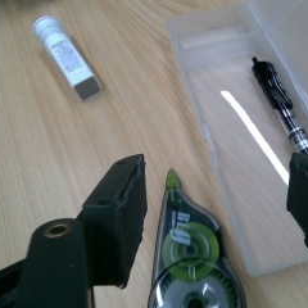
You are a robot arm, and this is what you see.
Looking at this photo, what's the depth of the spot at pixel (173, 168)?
191 mm
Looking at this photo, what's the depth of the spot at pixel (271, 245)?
153 mm
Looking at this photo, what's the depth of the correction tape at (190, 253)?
148 mm
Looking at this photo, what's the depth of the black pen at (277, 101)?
188 mm
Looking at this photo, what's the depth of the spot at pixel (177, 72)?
233 mm
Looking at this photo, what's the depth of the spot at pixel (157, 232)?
172 mm
